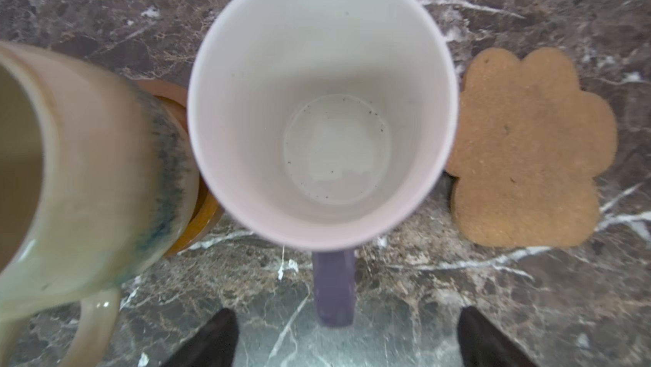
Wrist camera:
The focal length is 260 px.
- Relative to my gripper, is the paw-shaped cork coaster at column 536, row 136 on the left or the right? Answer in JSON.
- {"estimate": "right"}
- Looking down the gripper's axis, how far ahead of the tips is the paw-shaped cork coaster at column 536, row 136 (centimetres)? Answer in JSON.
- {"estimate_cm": 9.6}
